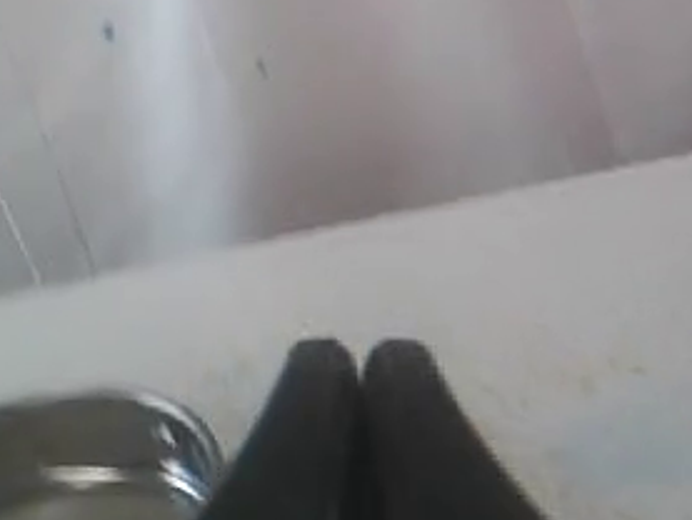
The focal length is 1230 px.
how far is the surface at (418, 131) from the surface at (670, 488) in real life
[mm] The distance is about 401 millimetres.
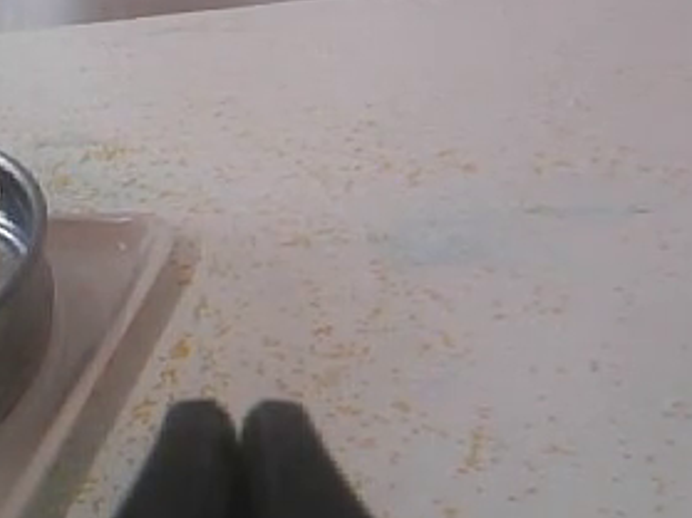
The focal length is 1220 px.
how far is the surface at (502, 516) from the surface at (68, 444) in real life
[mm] The distance is about 145 millimetres.
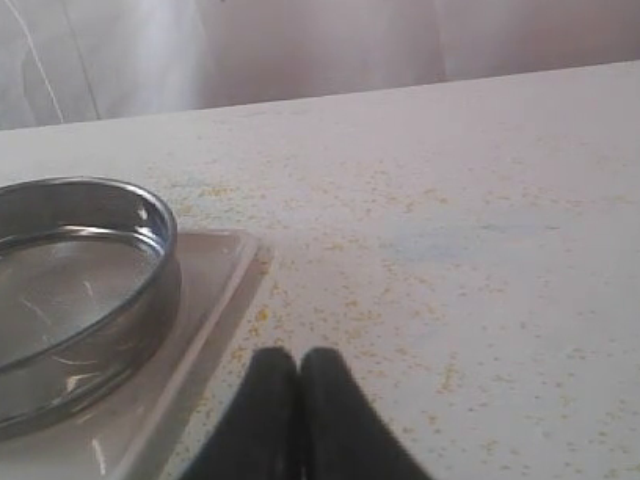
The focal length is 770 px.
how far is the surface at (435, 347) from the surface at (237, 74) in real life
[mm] The distance is about 493 millimetres.
